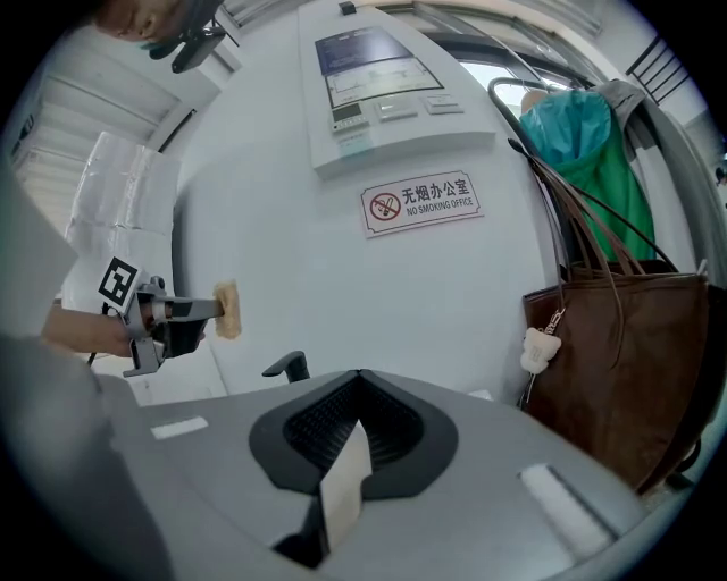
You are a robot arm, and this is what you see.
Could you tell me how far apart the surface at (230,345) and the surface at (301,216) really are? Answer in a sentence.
The actual distance between the surface at (230,345) and the surface at (301,216) is close to 42.3 centimetres.
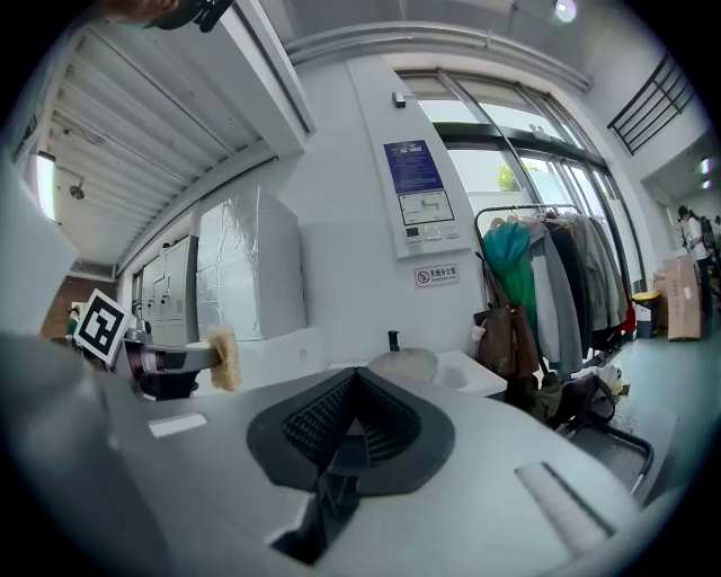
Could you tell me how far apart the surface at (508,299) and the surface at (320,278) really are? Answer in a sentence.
The actual distance between the surface at (508,299) and the surface at (320,278) is close to 102.8 centimetres.
